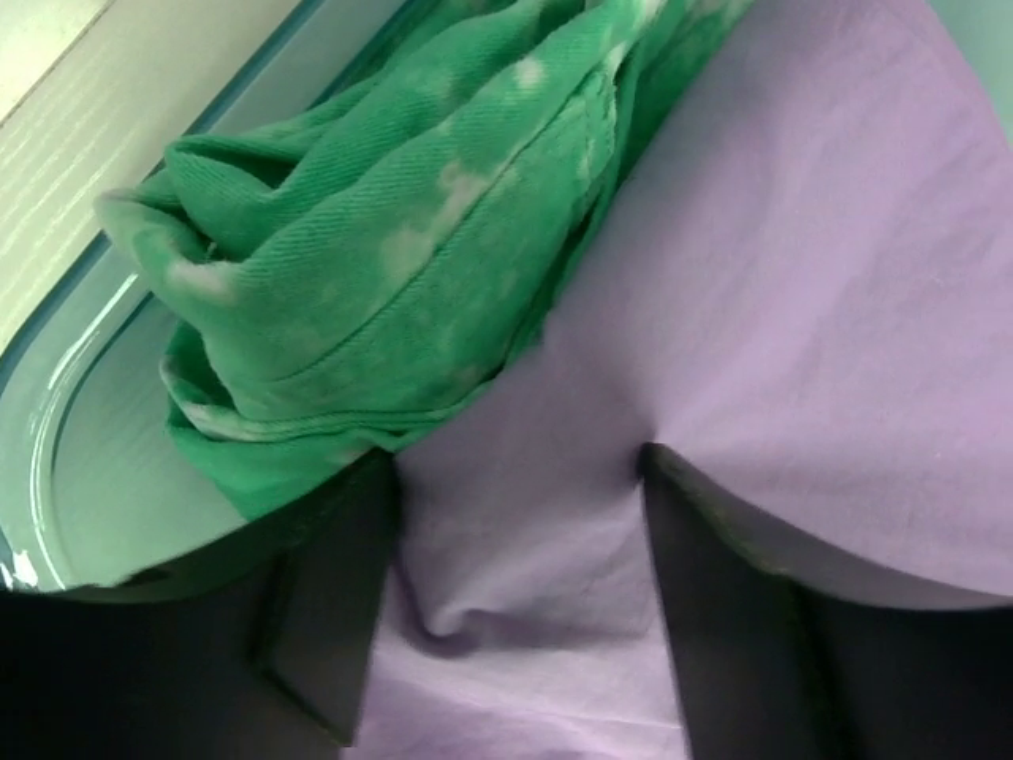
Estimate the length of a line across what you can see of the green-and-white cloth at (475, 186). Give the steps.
Actual size ≈ 14.1 cm
Endpoints: (162, 369), (719, 45)
Size in the image = √((719 - 162)² + (369 - 45)²) = 644 px
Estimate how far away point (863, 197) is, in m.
0.154
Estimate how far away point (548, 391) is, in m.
0.133
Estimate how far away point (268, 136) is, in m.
0.118
